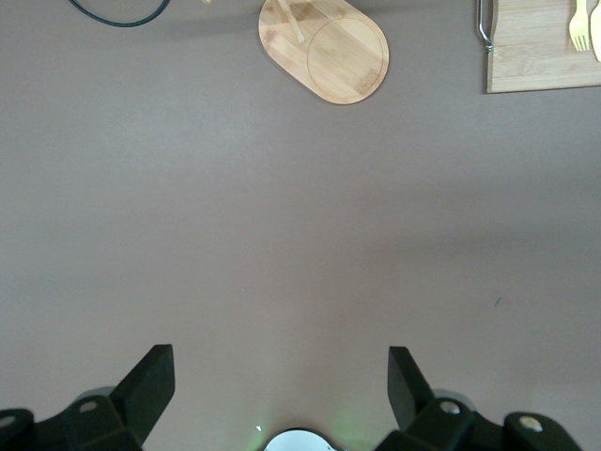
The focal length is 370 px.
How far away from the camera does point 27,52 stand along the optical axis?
602 millimetres

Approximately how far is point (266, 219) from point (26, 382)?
23.73 inches

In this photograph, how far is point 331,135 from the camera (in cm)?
60.7

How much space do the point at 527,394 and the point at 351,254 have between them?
43.8 centimetres

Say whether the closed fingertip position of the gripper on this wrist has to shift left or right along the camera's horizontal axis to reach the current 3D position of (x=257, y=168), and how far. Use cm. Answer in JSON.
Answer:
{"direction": "left", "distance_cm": 6.8}

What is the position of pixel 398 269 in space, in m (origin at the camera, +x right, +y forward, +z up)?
(0.170, 0.649, -0.071)

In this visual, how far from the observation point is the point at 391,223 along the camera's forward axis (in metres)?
0.633

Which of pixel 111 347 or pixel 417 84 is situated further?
pixel 111 347

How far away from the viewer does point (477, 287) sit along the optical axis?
64.9 cm

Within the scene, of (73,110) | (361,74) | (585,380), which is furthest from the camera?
(585,380)

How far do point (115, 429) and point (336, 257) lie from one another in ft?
1.865

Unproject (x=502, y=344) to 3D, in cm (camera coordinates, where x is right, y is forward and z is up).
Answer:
(37.0, 67.0, -21.3)

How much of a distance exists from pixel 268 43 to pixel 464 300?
0.553 metres

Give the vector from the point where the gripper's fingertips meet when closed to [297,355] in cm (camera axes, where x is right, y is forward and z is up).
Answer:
(-0.2, 52.9, -17.8)

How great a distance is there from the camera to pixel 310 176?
62.3 centimetres

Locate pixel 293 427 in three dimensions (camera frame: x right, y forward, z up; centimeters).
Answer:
(-2.0, 72.7, -39.8)

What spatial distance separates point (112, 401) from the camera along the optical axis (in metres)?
0.112

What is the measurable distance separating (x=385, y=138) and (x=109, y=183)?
1.596 ft

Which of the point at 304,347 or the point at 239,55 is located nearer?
the point at 239,55

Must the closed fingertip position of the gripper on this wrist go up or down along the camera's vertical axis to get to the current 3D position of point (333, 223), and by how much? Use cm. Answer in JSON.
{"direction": "up", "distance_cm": 7.3}

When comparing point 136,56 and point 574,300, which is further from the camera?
point 574,300

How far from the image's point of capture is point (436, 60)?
57.6 cm

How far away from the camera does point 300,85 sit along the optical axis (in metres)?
0.593

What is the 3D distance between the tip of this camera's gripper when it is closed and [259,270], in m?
0.502

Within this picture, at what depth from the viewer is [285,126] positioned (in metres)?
0.608

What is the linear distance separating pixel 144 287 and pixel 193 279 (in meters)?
0.098

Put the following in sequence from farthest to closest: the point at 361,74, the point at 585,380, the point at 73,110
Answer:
the point at 585,380, the point at 73,110, the point at 361,74
